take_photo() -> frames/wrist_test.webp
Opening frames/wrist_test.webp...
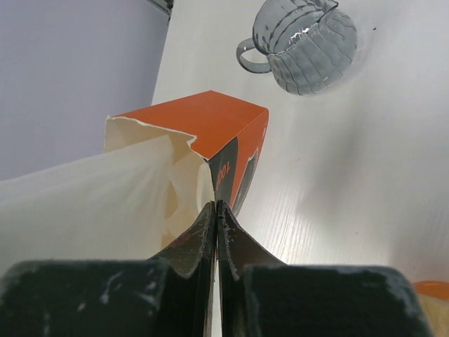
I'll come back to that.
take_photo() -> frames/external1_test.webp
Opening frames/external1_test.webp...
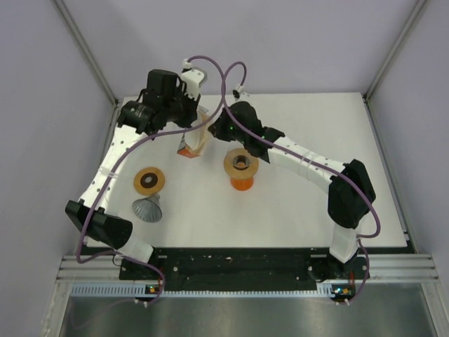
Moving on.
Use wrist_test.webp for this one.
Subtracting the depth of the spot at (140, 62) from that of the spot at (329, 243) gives -12 inches.
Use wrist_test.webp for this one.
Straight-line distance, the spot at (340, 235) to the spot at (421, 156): 5 inches.
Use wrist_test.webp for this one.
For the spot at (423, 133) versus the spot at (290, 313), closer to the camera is the spot at (290, 313).
